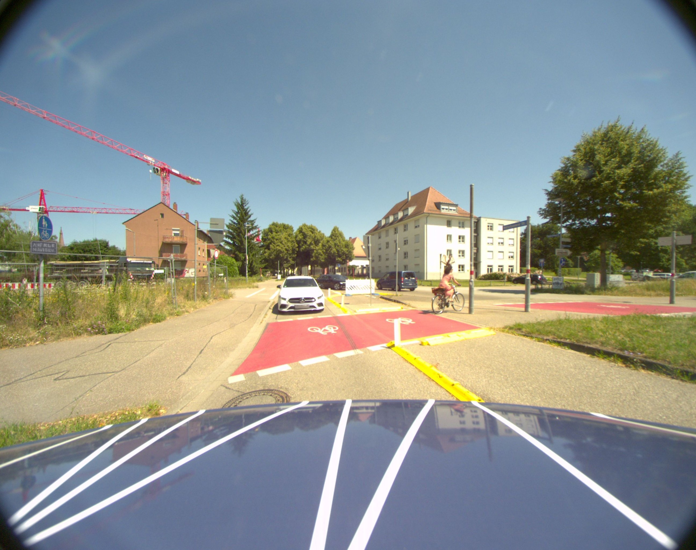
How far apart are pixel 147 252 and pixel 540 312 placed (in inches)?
1945

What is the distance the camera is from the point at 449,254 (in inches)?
1751

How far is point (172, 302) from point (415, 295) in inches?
559

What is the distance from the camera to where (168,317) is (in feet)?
25.7

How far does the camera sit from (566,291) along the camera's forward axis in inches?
693

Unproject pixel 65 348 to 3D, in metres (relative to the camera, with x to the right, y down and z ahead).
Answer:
(-6.12, 1.53, 5.27)

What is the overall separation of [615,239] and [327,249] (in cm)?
4013

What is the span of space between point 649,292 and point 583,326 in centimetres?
1589

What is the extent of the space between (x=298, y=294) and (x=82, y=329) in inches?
227

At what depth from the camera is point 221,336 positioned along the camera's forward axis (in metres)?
6.52

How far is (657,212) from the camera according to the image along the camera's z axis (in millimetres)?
15337

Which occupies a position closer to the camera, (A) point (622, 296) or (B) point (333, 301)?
(B) point (333, 301)

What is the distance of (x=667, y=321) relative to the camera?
23.5ft

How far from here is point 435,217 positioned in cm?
4303

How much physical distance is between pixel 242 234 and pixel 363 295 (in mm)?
42872

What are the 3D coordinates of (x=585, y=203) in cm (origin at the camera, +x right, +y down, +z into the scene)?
(1700, -530, 1760)

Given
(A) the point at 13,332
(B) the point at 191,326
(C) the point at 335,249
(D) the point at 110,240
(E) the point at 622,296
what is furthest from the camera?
(D) the point at 110,240

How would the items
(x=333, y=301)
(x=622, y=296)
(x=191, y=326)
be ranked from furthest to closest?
(x=622, y=296) > (x=333, y=301) > (x=191, y=326)

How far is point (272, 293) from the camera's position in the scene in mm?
20966

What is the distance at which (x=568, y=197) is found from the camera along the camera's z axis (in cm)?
1756

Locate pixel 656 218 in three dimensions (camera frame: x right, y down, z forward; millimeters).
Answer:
(19981, -3827, 15890)

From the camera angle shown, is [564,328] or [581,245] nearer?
[564,328]

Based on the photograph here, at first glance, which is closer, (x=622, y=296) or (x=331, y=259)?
(x=622, y=296)
